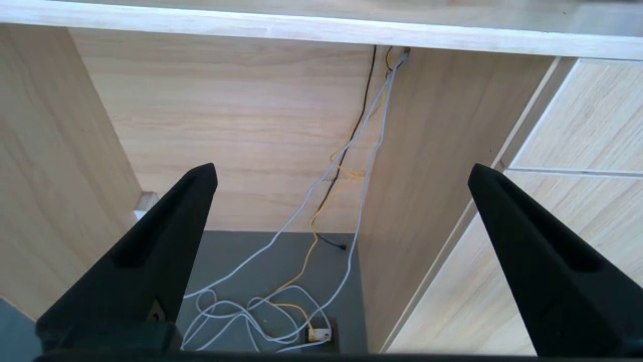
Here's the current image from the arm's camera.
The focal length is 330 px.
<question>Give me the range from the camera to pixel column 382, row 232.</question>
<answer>Looks like 94.1 cm.</answer>
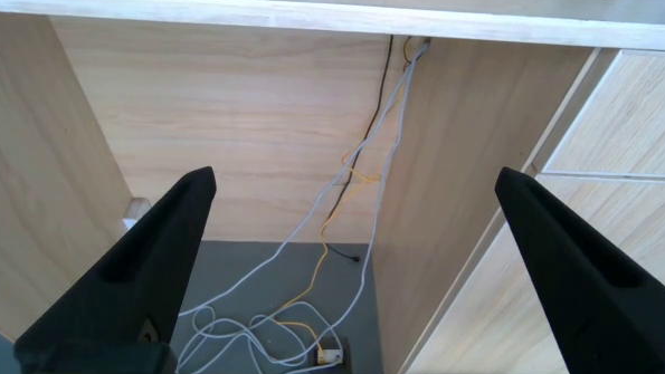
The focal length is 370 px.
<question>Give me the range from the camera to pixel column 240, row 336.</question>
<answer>Looks like 112.6 cm.</answer>
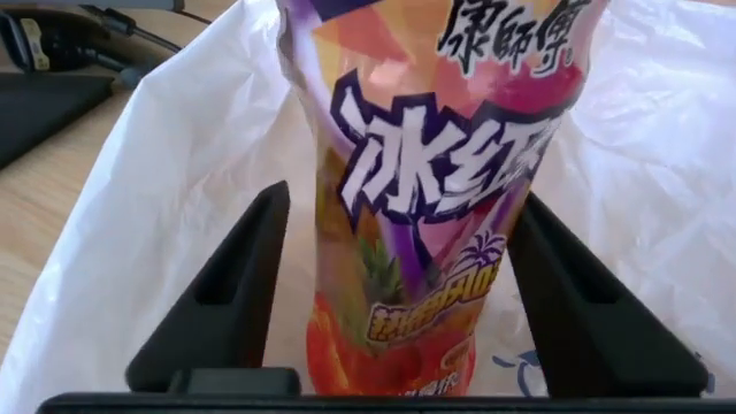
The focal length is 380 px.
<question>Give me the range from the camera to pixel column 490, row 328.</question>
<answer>Looks like 17.4 cm.</answer>
